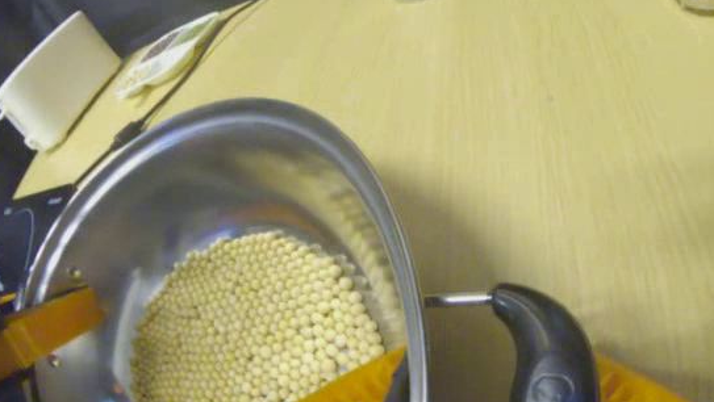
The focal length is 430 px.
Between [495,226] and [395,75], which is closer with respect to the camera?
[495,226]

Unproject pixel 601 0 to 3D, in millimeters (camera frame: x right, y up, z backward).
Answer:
(182, 185, -259)

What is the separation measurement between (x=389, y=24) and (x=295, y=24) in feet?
0.46

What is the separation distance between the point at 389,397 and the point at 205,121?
0.554 feet

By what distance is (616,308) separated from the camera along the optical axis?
144mm

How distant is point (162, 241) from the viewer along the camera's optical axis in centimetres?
24.7

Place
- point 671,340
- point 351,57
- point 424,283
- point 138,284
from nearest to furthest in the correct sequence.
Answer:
point 671,340, point 424,283, point 138,284, point 351,57

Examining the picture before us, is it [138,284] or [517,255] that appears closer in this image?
[517,255]

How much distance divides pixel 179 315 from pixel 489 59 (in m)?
0.28

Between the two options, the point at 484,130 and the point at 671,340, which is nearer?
the point at 671,340

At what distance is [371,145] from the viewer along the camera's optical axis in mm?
260

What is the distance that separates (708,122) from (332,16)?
37.2 centimetres

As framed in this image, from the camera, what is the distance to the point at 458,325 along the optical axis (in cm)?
17.1

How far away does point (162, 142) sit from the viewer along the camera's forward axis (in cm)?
21.9

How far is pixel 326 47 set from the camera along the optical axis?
0.37 meters

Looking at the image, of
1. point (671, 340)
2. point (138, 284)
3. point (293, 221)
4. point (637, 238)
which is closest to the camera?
point (671, 340)

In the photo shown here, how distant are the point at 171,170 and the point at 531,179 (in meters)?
0.20

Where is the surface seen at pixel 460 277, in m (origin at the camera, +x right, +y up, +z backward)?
(0.046, -0.040, -0.184)

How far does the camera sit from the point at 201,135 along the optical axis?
0.685 ft

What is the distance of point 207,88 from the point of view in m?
0.43

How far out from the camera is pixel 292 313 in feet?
0.66

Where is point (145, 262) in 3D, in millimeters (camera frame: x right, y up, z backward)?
(-141, -44, -248)

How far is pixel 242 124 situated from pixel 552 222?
15.4cm
